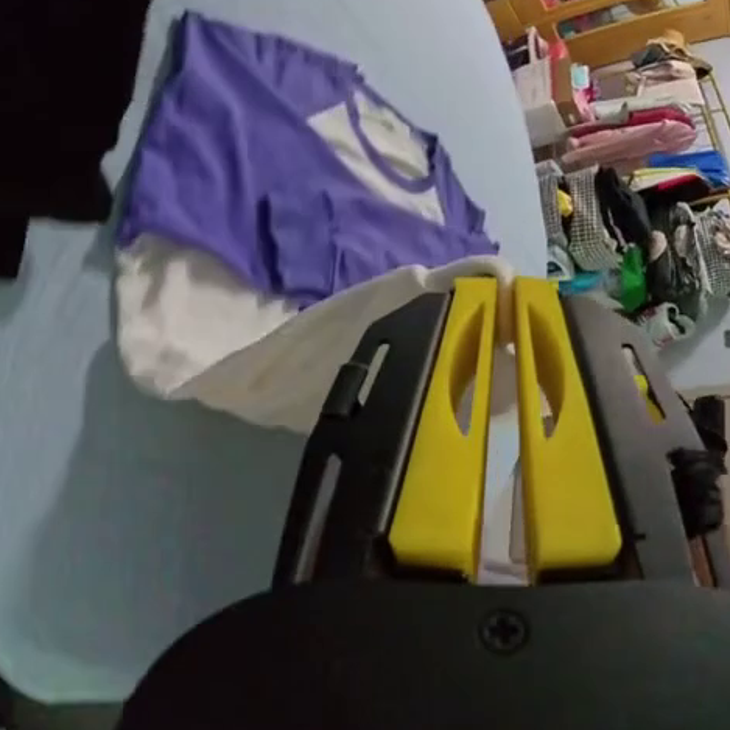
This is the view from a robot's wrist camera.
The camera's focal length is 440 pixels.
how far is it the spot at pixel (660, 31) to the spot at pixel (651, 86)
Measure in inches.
36in
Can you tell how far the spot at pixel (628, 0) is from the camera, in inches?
86in
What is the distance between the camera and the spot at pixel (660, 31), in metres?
2.22m
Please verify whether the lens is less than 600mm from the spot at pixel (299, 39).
Yes
